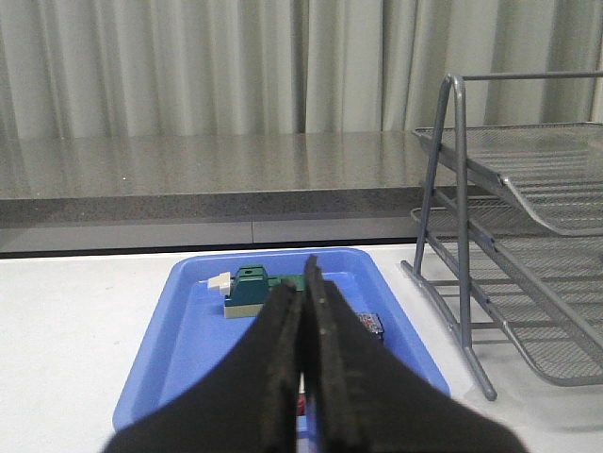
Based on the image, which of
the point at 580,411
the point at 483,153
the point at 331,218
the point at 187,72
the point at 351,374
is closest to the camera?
the point at 351,374

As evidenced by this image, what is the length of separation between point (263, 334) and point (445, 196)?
0.460m

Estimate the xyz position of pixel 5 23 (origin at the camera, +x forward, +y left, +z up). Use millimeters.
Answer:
(1131, 724, 444)

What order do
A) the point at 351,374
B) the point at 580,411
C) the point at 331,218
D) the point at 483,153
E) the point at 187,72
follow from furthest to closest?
the point at 187,72, the point at 331,218, the point at 483,153, the point at 580,411, the point at 351,374

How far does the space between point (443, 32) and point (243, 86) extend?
549mm

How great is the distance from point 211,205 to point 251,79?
585mm

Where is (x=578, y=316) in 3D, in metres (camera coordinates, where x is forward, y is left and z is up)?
(0.284, -0.168, -0.068)

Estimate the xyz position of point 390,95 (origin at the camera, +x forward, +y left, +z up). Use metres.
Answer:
(1.232, -0.235, 0.292)

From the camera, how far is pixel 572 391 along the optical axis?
1.348ft

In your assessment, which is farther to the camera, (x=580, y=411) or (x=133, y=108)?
(x=133, y=108)

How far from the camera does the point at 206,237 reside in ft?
2.417

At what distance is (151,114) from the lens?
123.5 centimetres

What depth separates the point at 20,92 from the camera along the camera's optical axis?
1.185m

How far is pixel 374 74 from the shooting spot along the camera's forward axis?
1185 mm

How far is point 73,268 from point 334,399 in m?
0.703

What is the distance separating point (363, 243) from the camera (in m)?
0.753

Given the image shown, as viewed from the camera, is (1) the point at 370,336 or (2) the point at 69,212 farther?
(2) the point at 69,212

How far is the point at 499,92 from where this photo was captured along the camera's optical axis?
1.338 meters

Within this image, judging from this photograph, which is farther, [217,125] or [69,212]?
[217,125]

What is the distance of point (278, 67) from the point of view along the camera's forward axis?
1.190 meters

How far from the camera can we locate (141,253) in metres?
0.733

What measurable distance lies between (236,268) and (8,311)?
10.98 inches

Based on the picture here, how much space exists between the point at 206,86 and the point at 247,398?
122.3cm
